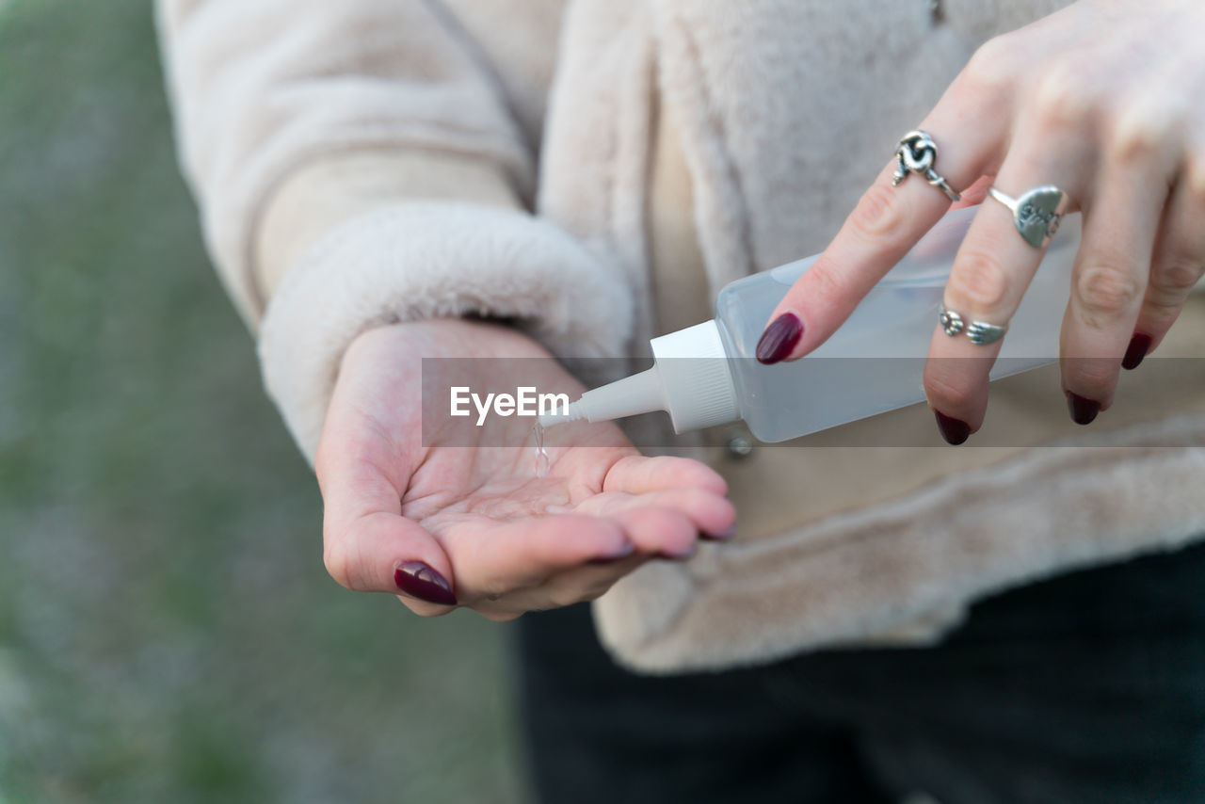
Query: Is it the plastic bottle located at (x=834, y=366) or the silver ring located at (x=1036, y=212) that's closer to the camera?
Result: silver ring
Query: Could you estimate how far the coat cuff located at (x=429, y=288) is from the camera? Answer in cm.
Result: 25.1
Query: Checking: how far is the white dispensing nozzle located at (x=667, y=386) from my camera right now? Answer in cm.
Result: 22.8
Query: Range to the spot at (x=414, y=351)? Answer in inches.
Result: 9.6
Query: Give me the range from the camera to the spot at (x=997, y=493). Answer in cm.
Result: 30.3
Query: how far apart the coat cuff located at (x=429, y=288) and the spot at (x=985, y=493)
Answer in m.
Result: 0.187
